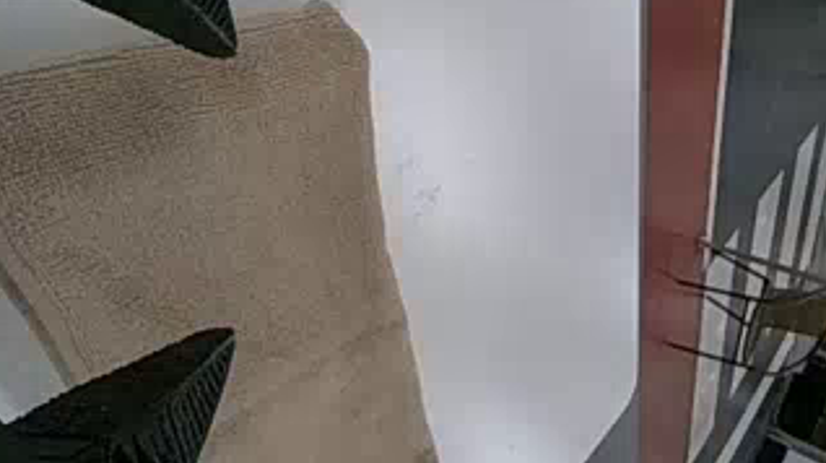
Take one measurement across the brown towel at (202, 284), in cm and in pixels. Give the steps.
Actual span ≈ 17.0 cm
Edge pixels: (31, 314), (384, 253)
Apparent span = √((384 - 31)² + (314 - 253)²) = 358 px
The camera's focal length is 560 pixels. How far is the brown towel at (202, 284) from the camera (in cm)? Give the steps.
Distance = focal length × actual span / apparent span = 560 × 17.0 / 358 = 26.6 cm
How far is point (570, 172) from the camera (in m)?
0.510
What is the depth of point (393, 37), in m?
0.327
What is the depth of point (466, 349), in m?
0.461
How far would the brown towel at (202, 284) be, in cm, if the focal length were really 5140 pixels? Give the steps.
Distance = focal length × actual span / apparent span = 5140 × 17.0 / 358 = 244.1 cm
